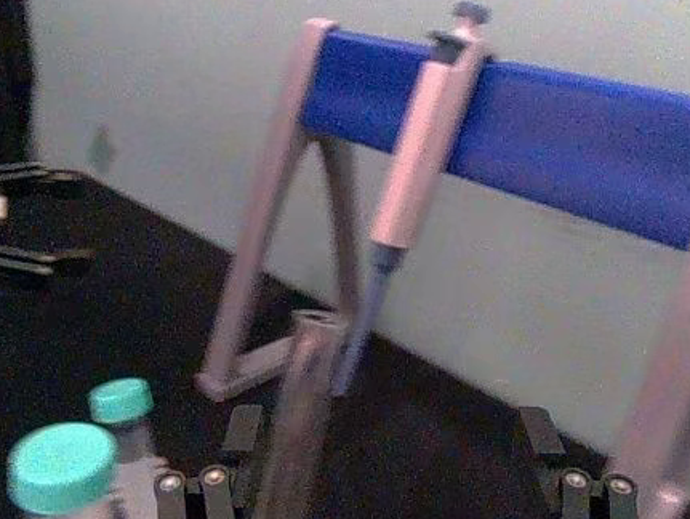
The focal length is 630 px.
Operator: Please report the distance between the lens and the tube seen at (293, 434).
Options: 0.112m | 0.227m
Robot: 0.227m
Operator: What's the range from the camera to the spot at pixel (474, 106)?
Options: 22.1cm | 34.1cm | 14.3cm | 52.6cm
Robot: 34.1cm
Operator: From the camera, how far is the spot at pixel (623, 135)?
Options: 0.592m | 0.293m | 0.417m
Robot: 0.293m
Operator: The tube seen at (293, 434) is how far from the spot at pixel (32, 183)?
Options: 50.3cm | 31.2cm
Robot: 31.2cm
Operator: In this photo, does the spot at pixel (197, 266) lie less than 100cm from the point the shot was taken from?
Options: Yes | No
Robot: Yes
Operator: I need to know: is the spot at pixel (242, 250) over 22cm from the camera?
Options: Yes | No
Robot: Yes
